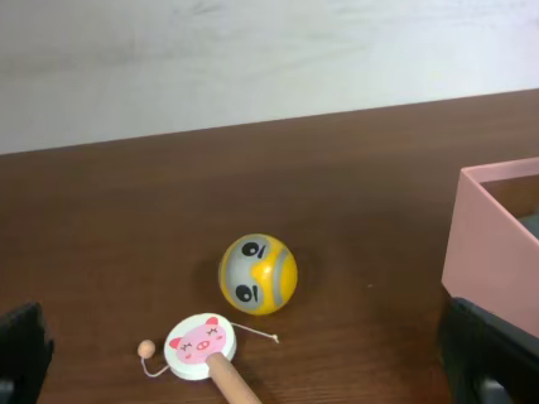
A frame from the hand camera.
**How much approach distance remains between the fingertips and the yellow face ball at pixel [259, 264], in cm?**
15.6

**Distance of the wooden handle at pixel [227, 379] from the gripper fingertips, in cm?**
18.5

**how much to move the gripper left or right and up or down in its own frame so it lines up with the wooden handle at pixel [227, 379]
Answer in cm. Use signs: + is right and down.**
[-1.2, 15.3]

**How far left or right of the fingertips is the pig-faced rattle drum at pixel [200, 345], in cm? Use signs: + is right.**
-3.3

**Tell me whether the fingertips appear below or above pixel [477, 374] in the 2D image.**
above

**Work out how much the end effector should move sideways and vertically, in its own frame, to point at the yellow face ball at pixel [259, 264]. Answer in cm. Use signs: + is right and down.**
[0.8, 10.5]

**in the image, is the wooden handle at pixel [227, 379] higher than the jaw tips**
no

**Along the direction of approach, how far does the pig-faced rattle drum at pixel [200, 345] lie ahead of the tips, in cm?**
13.1

